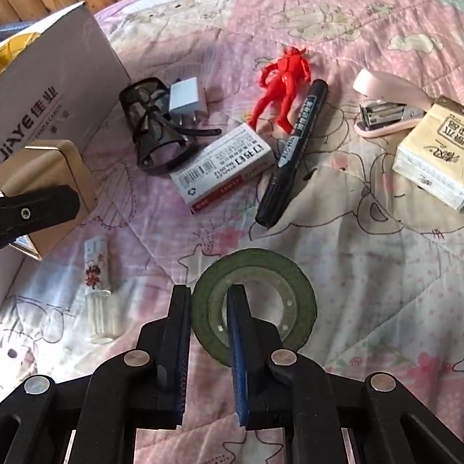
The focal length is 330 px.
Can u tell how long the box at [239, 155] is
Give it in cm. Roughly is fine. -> 7cm
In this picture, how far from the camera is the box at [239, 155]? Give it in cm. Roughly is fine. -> 22cm
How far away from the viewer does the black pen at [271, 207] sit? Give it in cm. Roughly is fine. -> 20cm
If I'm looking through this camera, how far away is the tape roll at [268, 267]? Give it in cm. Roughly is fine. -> 13cm
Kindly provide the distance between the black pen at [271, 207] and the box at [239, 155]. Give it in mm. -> 46mm
